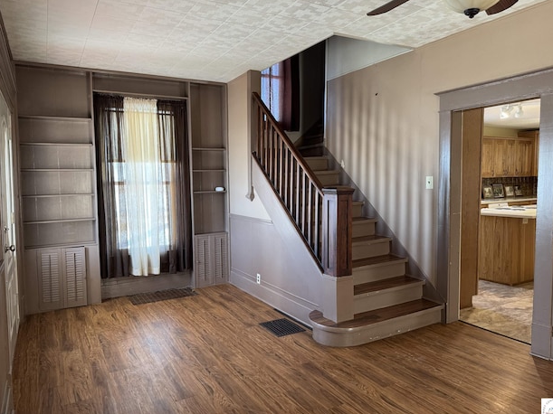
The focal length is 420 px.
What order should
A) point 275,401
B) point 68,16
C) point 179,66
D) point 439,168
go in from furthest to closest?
point 179,66 > point 439,168 > point 68,16 > point 275,401

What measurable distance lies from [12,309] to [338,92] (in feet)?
13.2

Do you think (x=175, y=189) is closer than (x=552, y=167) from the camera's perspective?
No

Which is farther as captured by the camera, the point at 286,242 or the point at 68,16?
the point at 286,242

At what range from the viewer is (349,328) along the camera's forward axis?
349cm

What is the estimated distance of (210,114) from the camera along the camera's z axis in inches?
222

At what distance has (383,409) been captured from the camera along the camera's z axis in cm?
259

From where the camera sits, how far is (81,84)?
190 inches

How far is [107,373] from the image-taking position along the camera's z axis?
10.3 feet

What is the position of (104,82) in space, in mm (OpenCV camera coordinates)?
(-2007, -1453, 4983)

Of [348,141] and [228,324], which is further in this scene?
[348,141]

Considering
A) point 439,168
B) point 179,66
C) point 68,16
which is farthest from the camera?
point 179,66

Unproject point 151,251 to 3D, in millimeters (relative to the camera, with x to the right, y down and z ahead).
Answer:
(-1523, 547, 5192)

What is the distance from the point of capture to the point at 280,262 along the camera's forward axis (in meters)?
4.54

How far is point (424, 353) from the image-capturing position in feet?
11.0

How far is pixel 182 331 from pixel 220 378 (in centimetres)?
105

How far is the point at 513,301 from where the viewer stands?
4662 mm

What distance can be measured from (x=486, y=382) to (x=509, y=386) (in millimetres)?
136

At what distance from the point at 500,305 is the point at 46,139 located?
5224 millimetres

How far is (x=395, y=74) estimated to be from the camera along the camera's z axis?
14.1 ft

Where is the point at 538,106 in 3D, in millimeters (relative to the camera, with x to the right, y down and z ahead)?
(3752, -1447, 6060)

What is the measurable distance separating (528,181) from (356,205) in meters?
5.70

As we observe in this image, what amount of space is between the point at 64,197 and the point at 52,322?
1.36m
